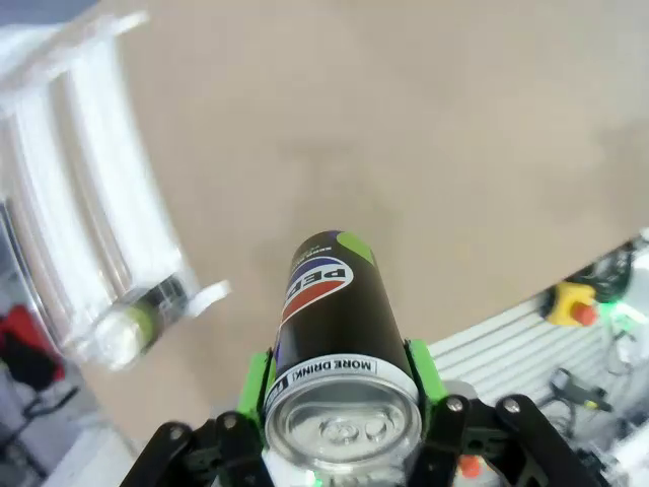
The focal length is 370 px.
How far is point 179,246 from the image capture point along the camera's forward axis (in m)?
0.403

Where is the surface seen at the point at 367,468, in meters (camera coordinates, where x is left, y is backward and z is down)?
(-0.012, -0.114, 0.072)

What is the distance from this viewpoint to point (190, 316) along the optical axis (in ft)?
1.387

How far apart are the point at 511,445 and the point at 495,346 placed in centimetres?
58.4

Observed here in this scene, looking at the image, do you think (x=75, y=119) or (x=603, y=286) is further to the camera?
(x=603, y=286)

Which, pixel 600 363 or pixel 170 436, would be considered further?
pixel 600 363

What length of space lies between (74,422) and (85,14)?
1953 mm

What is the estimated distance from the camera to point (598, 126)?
40.1 centimetres

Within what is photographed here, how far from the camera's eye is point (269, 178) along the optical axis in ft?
1.299

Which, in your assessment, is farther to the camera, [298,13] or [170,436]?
[298,13]

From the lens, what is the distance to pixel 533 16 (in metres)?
0.365

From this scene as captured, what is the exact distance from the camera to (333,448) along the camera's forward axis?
0.370 ft

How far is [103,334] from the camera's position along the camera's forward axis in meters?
0.271

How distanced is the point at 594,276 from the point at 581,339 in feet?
0.464

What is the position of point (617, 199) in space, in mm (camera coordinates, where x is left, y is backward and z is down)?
(-424, -425, -94)

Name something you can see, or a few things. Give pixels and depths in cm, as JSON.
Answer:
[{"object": "bare table", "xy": [456, 152], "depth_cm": 40.1}, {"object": "white rack", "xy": [92, 203], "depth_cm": 38.2}, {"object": "dark can", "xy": [330, 305], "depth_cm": 14.2}]

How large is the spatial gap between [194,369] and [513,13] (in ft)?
2.076

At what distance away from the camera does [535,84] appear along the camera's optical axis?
0.386 m
